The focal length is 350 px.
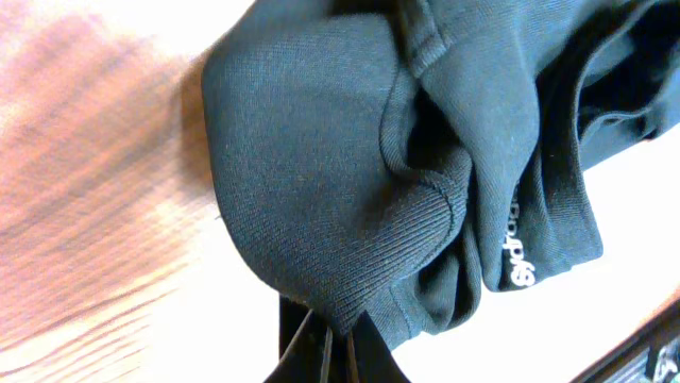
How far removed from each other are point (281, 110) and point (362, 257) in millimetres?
73

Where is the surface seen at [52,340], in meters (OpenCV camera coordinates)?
(-0.132, 0.068, 0.157)

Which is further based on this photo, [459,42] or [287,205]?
[459,42]

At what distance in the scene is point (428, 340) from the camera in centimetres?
26.3

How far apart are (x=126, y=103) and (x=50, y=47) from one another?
2.8cm

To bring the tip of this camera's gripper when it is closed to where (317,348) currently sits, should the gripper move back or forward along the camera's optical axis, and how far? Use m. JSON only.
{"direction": "back", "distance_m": 0.030}

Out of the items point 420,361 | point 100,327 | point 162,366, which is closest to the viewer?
point 100,327

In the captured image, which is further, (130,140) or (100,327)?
(100,327)

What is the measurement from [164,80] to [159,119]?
0.052 feet

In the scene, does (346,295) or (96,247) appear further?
(96,247)

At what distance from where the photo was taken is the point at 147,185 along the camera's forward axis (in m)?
0.148

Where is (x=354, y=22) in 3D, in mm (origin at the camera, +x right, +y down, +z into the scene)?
(6, -74, 150)

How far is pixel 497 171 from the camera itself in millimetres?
163

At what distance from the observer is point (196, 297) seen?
0.176m

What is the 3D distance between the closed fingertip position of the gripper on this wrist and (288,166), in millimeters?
59

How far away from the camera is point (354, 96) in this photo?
0.152 m

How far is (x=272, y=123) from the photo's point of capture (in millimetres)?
136

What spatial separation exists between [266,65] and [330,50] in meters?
0.029

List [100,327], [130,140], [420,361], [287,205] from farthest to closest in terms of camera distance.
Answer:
[420,361]
[100,327]
[130,140]
[287,205]

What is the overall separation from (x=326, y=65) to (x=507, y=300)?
9.66 inches

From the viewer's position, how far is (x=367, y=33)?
0.153 metres

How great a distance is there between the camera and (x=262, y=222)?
114 millimetres

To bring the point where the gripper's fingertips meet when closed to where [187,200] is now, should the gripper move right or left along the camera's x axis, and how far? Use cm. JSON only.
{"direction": "left", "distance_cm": 6.9}

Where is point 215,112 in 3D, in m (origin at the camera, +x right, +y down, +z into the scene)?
(-0.049, -0.031, 0.133)

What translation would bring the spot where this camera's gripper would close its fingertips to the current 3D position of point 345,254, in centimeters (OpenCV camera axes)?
(0.2, -1.6, 0.1)

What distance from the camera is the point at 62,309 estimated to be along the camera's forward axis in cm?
15.3

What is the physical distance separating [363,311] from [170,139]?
112 millimetres
